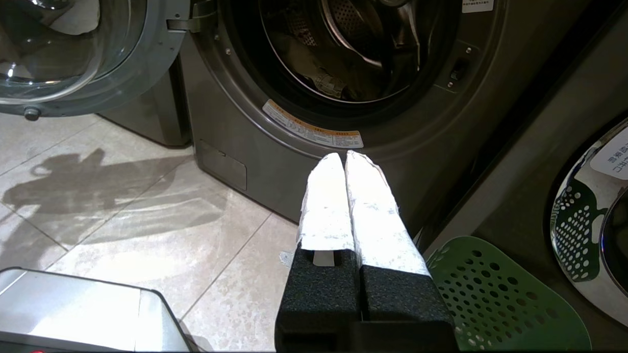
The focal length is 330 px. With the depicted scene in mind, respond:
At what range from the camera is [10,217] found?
84.6cm

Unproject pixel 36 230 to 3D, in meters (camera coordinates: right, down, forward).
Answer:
(-0.694, 0.135, 0.834)

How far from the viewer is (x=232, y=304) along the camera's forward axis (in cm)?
78.8

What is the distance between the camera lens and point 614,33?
370 mm

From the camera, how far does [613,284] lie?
20.57 inches

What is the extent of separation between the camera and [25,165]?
94.8 centimetres

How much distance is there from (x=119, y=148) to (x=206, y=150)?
12.83 inches

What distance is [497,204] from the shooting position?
1.914ft

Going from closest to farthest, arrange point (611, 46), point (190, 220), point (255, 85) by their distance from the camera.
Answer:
1. point (611, 46)
2. point (255, 85)
3. point (190, 220)

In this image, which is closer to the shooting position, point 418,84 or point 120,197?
point 418,84

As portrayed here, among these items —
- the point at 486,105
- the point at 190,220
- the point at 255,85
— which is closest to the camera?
the point at 486,105

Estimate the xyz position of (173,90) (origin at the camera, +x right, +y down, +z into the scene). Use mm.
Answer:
(-380, -233, 901)

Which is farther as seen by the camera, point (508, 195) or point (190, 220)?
point (190, 220)

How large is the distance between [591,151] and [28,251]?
113.2 cm

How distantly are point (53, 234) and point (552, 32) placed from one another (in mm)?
1090

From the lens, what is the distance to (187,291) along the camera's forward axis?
31.23 inches

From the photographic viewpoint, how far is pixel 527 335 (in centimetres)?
63.8

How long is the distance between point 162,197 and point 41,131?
0.470 metres

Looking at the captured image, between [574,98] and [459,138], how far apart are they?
0.542 ft

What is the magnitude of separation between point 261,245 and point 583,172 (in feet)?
2.319

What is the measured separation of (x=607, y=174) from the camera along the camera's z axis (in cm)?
43.9

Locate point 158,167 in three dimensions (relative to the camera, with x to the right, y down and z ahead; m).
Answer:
(-0.472, -0.029, 1.015)
